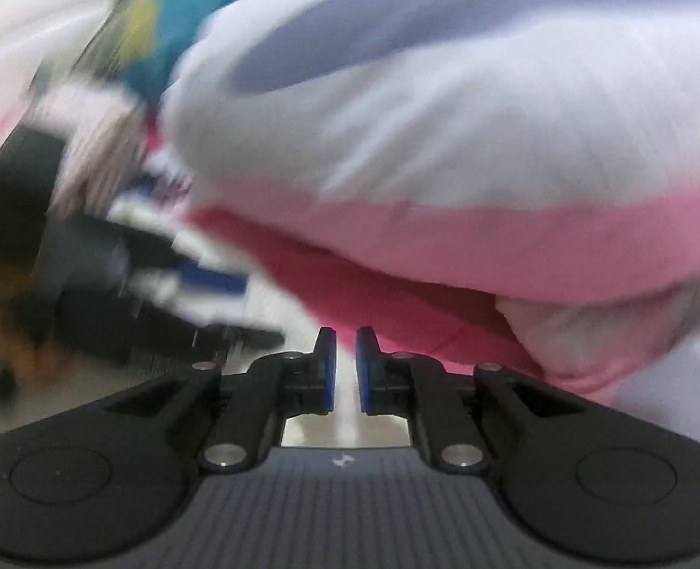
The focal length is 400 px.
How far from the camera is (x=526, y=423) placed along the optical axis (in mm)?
68

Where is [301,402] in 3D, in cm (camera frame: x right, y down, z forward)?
(-1.2, 3.0, 9.9)

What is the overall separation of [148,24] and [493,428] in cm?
49.1

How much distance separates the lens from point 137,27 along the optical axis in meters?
0.348

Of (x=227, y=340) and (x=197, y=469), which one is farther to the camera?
(x=227, y=340)

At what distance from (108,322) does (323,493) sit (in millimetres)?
185

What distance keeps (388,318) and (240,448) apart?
0.203m

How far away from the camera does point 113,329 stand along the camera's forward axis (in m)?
0.188

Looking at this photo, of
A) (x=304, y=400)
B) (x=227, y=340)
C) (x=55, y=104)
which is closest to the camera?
(x=304, y=400)

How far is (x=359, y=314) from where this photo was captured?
10.51 inches

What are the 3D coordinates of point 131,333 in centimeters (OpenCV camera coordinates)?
(-11.9, 2.9, 19.5)

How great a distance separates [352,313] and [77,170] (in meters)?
0.310

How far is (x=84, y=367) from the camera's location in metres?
0.233

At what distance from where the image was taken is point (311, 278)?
0.288 metres

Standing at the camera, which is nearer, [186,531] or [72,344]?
[186,531]

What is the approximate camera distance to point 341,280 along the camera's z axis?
281mm

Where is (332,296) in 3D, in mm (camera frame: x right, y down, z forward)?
(-12, 8, 279)

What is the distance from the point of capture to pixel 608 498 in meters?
0.046

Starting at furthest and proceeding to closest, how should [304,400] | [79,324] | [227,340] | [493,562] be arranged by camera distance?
[227,340], [79,324], [304,400], [493,562]

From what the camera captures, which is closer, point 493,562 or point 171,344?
point 493,562

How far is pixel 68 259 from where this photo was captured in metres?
0.207

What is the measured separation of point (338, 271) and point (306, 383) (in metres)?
0.187

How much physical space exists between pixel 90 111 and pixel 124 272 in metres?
0.226
